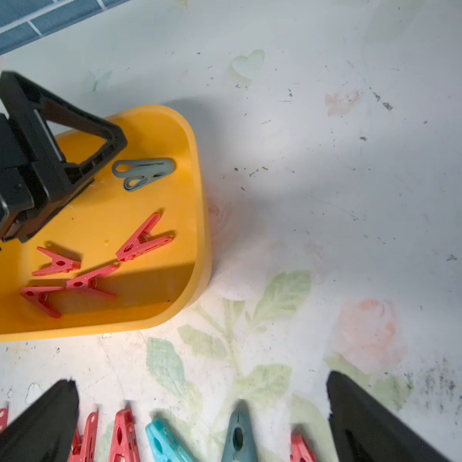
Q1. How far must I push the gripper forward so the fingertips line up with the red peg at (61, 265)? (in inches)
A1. 6.9

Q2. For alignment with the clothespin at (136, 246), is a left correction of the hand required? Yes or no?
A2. yes

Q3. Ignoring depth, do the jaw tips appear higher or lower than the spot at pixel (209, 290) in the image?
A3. lower

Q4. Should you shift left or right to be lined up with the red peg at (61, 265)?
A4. left

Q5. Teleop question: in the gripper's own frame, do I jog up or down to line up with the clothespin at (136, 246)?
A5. down

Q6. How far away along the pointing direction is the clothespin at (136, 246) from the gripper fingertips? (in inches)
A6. 6.2

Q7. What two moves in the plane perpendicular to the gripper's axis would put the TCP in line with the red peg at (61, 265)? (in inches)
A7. left by 5.8, down by 2.4

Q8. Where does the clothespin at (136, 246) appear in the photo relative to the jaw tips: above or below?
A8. above

